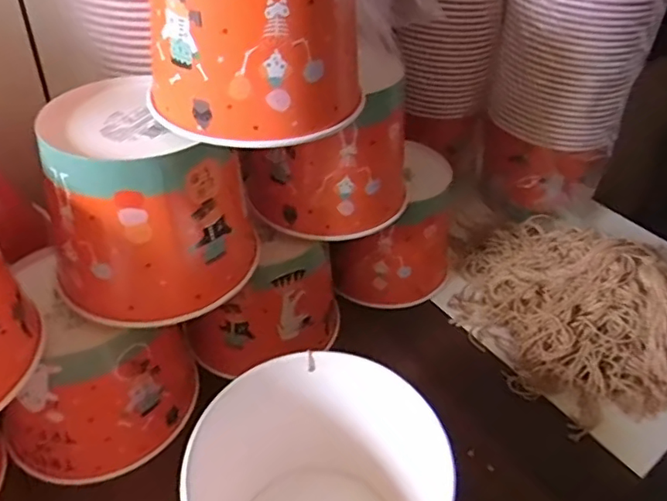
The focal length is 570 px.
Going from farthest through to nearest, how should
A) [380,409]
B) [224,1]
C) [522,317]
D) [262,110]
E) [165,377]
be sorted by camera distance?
[522,317], [165,377], [380,409], [262,110], [224,1]

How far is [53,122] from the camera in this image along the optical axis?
1.334ft

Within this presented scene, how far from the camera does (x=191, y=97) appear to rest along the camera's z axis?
0.38 meters

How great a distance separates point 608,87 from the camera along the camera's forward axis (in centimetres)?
66.5

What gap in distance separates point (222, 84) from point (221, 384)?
32.4 cm

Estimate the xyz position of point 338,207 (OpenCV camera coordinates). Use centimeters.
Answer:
(0.5, -3.9, 50.4)

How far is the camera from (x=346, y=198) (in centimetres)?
50.0

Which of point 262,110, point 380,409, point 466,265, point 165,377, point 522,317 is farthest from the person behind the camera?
point 466,265

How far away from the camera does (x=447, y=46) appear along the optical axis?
69.8 centimetres

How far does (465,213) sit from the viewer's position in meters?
0.80

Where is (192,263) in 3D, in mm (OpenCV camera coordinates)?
(-103, 9, 427)

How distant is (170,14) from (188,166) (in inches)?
3.87

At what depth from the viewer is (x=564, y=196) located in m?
0.74

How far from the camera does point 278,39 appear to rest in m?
0.34

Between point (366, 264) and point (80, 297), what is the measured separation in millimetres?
296

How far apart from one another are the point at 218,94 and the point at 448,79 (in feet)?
1.43

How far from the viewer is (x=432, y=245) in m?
0.63

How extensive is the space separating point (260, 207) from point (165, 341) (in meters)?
0.15

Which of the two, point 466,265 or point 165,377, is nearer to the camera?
point 165,377

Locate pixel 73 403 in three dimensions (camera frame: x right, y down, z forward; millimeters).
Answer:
(-194, 113, 451)

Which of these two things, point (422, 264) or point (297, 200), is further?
point (422, 264)

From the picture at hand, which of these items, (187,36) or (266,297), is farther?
(266,297)
